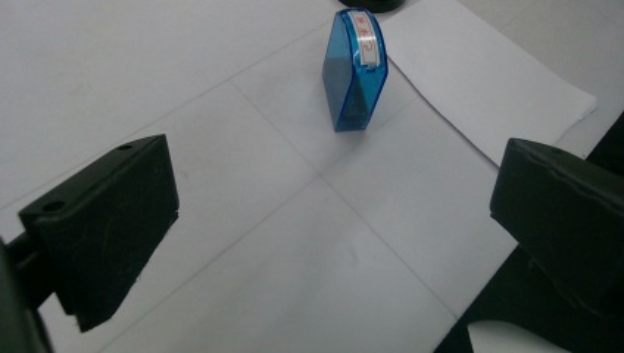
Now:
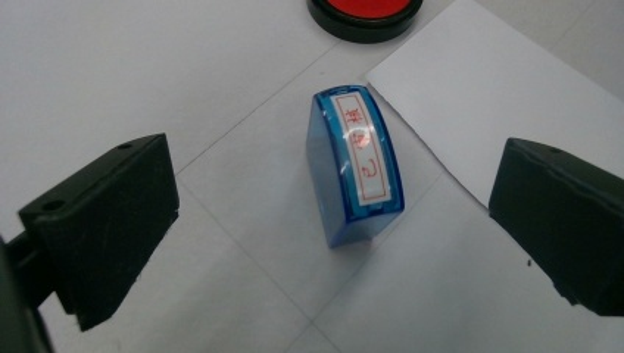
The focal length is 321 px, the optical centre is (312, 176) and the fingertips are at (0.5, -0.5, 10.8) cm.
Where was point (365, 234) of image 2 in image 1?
[360, 122]
